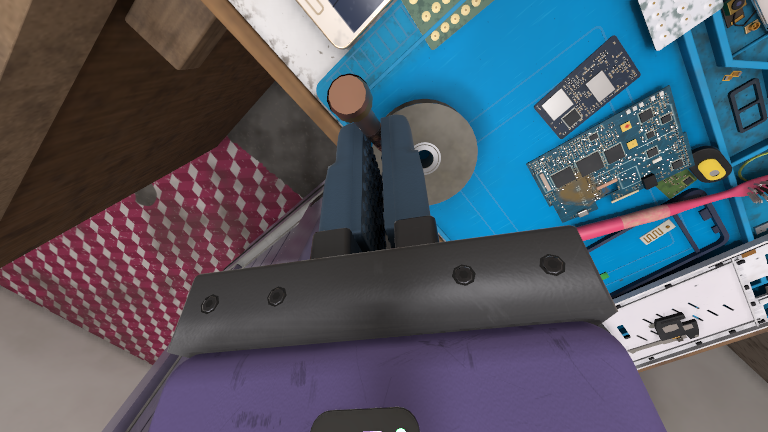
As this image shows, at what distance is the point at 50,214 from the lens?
18.09 inches

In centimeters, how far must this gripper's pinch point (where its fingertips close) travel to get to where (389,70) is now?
10.7

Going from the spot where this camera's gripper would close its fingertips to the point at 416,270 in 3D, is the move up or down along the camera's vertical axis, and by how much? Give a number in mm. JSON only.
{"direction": "down", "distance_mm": 39}

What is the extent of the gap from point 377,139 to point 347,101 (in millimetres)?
40

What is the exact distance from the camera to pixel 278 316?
66 mm

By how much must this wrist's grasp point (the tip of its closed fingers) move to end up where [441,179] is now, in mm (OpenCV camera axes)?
(45, -1, 94)

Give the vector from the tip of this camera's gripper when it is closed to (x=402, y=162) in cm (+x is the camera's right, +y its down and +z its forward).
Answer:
(0.7, 1.0, -3.4)

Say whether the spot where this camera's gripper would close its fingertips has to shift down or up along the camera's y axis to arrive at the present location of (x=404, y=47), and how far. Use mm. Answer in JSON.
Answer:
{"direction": "up", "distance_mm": 87}

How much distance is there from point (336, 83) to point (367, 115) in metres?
0.014

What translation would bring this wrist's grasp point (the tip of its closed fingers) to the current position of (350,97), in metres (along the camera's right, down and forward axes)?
(-0.008, -0.004, -0.052)

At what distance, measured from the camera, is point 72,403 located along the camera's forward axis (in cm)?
143.0

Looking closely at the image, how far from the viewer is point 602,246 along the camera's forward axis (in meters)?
0.271

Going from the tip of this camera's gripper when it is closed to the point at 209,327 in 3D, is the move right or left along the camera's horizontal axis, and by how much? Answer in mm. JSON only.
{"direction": "left", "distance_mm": 40}

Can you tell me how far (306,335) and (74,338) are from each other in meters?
2.302

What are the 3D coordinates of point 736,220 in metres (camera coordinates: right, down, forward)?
(0.300, 0.004, 0.249)

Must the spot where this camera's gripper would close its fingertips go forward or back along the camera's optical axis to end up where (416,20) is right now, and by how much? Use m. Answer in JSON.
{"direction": "forward", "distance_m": 0.061}

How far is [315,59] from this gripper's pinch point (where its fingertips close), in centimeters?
12.5

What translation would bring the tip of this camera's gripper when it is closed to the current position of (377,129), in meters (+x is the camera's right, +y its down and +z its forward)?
(-0.001, -0.004, -0.023)

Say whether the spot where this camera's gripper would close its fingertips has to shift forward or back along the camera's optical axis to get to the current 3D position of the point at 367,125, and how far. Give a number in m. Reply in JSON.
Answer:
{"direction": "back", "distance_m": 0.034}

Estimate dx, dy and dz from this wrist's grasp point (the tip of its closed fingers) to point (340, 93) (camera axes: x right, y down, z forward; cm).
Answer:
(-1.0, -0.5, -5.2)
